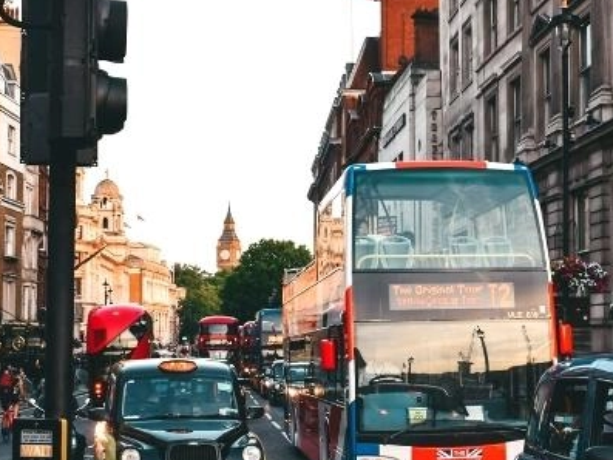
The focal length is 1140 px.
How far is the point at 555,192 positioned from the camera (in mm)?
33657

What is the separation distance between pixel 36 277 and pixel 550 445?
6898 cm

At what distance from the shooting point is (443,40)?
50128 mm

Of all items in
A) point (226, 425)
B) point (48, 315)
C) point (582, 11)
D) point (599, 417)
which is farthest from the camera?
point (582, 11)

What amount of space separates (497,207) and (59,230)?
9683 mm

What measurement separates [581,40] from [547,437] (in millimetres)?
25898

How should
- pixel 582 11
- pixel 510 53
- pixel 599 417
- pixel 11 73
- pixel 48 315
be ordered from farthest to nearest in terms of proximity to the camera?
pixel 11 73 → pixel 510 53 → pixel 582 11 → pixel 599 417 → pixel 48 315

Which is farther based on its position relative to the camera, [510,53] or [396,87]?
[396,87]

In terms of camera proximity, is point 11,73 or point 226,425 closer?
point 226,425

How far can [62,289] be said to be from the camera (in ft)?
16.7

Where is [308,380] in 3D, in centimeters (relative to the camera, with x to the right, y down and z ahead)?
(3, 249, 1882)

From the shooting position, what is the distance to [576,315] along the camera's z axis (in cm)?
1917

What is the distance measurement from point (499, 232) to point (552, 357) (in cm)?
169

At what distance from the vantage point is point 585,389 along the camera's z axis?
7.36 metres

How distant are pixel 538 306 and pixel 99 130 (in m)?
9.60

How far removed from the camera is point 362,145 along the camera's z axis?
235ft

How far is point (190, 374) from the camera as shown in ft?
46.2

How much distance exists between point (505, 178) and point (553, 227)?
65.2ft

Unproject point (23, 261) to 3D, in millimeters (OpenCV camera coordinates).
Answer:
(-17243, 1971, 71323)

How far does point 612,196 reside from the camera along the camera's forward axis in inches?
1142

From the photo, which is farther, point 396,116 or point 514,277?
point 396,116

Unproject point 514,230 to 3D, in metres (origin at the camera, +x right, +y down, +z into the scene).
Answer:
(2.60, 0.01, 14.13)

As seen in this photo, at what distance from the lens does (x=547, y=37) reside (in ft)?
115
